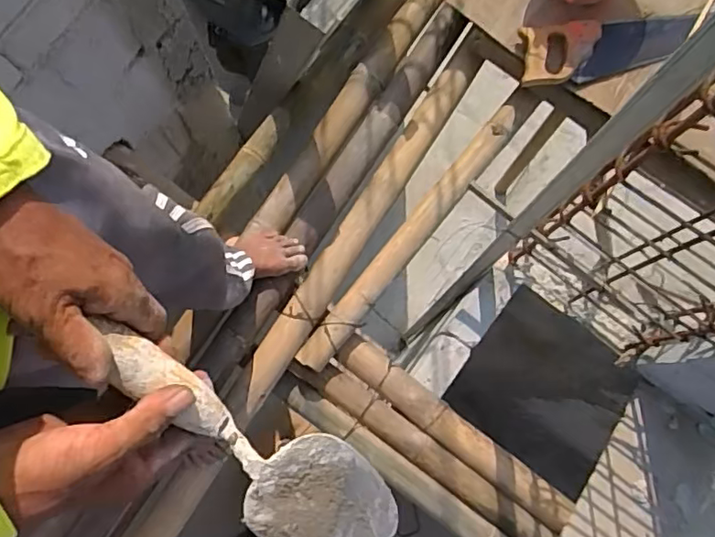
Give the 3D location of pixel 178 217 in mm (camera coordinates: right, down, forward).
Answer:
(-198, -56, 650)

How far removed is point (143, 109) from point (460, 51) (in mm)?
699

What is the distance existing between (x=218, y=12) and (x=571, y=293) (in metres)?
1.72

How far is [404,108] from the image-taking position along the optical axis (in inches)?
49.47

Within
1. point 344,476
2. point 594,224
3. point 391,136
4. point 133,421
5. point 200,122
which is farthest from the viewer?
point 200,122

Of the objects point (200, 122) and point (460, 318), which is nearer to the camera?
point (460, 318)

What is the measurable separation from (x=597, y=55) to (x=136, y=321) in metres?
1.12

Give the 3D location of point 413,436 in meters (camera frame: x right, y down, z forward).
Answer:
(0.117, 0.351, 1.222)

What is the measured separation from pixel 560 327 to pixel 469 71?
65.7 centimetres

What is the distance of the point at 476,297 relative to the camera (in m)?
1.34

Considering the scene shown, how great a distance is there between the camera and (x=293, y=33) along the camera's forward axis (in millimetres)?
1040

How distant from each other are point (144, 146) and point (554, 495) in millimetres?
1185

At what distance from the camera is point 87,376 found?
0.32 m

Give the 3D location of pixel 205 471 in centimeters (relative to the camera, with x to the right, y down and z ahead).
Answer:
(-28.9, 38.6, 111.4)

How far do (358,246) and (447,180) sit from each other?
0.767ft

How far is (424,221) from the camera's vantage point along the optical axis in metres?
1.21

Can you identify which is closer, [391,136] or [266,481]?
[266,481]

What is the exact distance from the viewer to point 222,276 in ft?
2.73

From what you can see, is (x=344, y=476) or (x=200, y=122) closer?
(x=344, y=476)

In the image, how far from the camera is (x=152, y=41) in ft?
3.96

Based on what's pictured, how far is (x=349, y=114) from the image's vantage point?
1.27 metres

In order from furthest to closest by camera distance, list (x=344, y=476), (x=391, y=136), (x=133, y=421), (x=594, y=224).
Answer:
1. (x=391, y=136)
2. (x=594, y=224)
3. (x=344, y=476)
4. (x=133, y=421)

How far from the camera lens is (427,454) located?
121.5 cm
